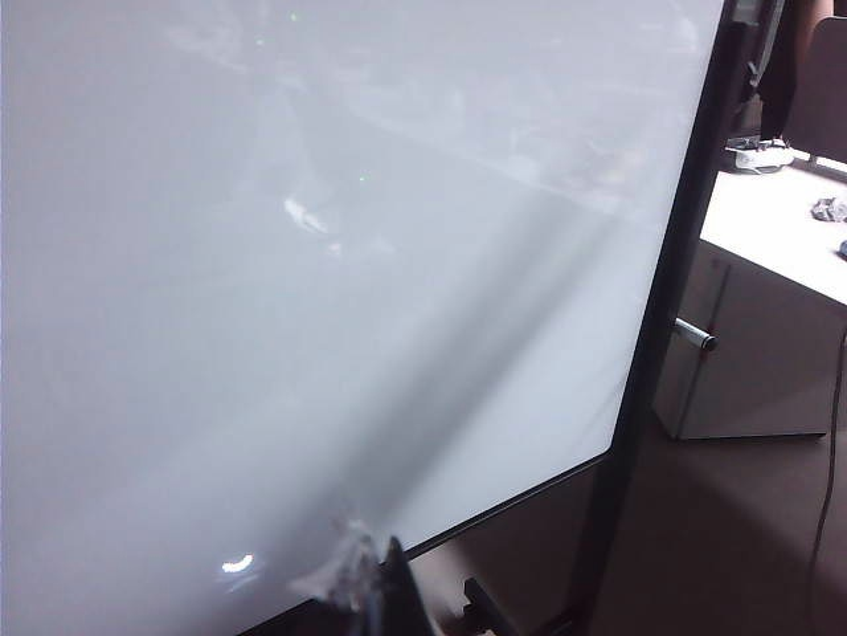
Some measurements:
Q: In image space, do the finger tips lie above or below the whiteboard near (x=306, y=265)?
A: below
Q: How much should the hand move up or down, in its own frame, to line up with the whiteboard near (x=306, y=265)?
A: 3.2 in down
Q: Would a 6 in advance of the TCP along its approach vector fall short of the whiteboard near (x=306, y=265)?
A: yes
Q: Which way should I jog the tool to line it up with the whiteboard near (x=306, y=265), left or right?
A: left
